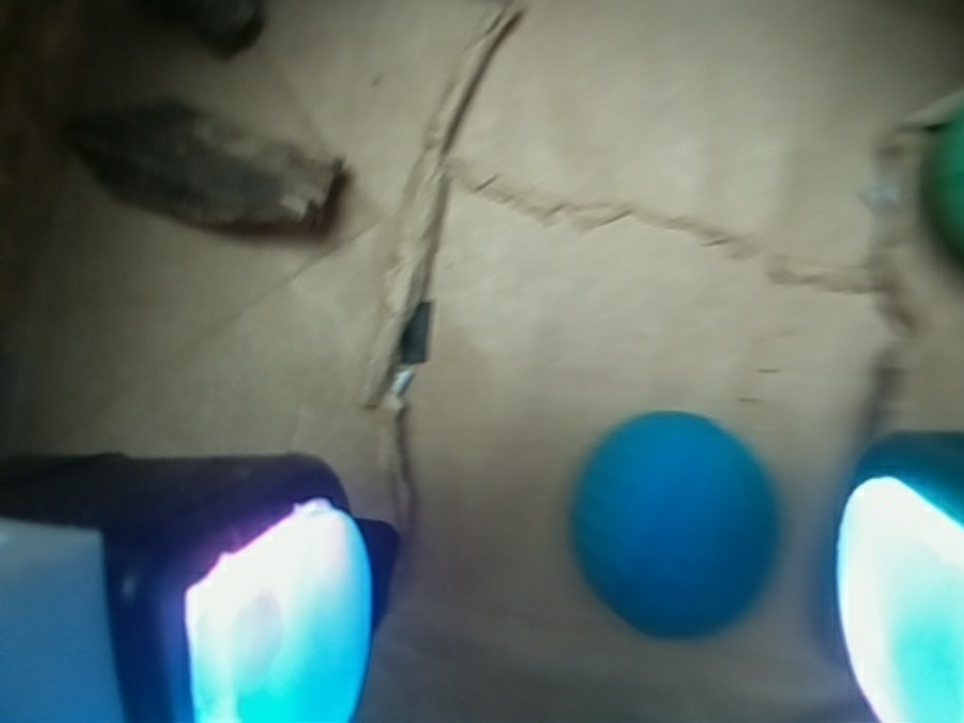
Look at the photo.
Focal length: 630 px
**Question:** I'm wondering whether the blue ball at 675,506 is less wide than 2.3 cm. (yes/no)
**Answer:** no

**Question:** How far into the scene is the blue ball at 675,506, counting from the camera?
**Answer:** 10.8 cm

